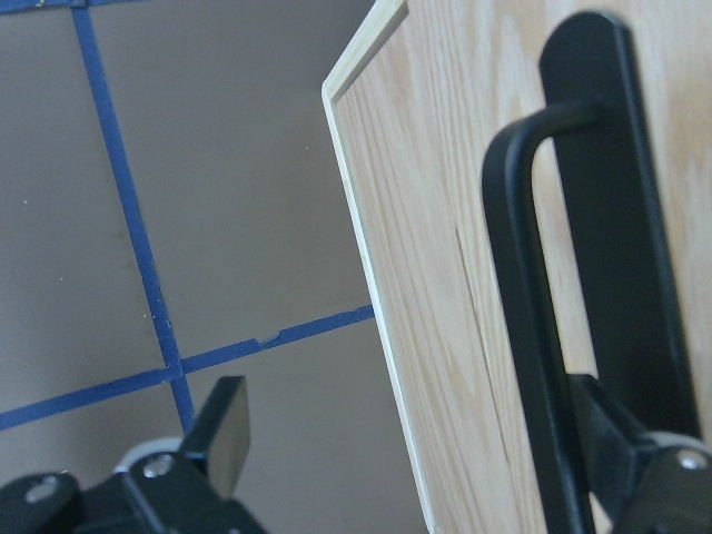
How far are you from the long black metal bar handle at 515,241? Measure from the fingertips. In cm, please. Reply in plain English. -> Estimated at 6.0 centimeters.
